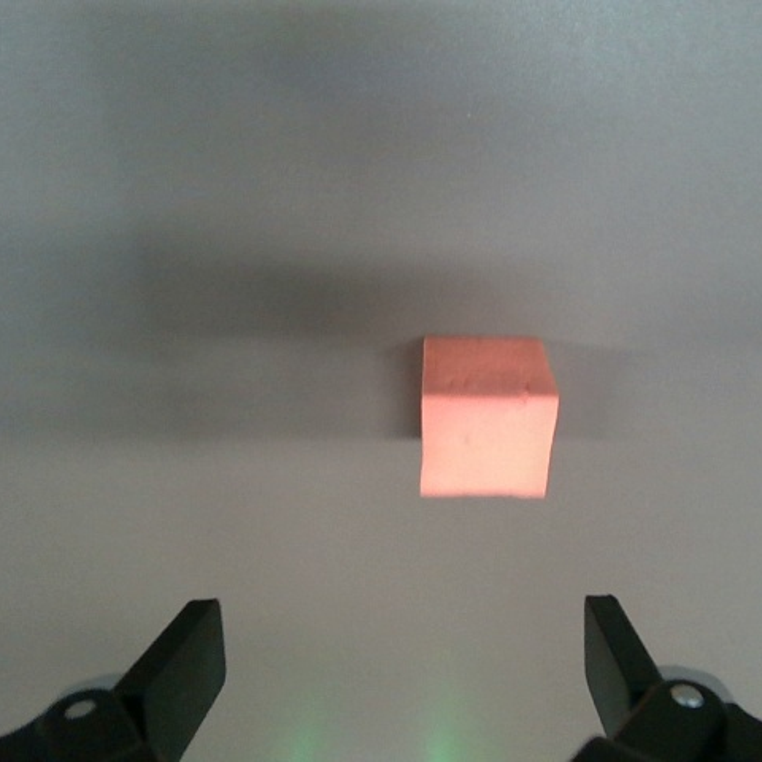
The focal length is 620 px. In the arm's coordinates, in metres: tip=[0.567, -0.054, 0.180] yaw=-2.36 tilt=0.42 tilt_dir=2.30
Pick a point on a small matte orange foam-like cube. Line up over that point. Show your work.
Small matte orange foam-like cube: at (489, 396)
Going straight down, the gripper lands at: (427, 319)
Offset right in the image ≈ 0.030 m
Offset up in the image ≈ -0.013 m
Image right, in the arm's axes = (cos(yaw), sin(yaw)) = (cos(-2.36), sin(-2.36)) = (-0.710, -0.704)
Image up, in the arm's axes = (-sin(yaw), cos(yaw)) = (0.704, -0.710)
Move = offset right × image right + offset up × image up = 0.030 × (-0.710, -0.704) + (-0.013) × (0.704, -0.710) = (-0.030, -0.012) m
New position = tip + move = (0.567, -0.054) + (-0.030, -0.012) = (0.537, -0.066) m
Distance to move = √((-0.030)² + (-0.012)²) = 0.032 m
Already lined up (within 0.02 m)? 0.032 ≥ 0.02, so no
